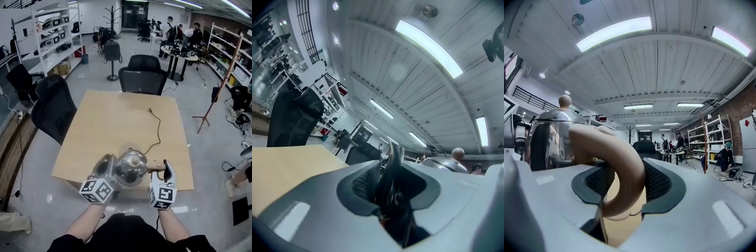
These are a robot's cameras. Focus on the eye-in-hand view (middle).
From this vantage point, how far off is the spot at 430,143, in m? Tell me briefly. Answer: The depth of the spot at 430,143 is 2.817 m.
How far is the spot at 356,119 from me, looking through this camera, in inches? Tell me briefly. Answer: Seen from the camera, the spot at 356,119 lies at a depth of 186.0 in.
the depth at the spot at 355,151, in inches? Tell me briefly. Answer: The range from the camera to the spot at 355,151 is 34.0 in.
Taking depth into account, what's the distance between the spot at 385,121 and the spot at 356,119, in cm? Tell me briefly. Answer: From the spot at 385,121 to the spot at 356,119 it is 186.2 cm.
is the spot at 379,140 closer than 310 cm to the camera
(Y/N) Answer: N.
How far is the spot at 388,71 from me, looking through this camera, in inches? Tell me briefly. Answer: The camera sees the spot at 388,71 at a depth of 59.7 in.
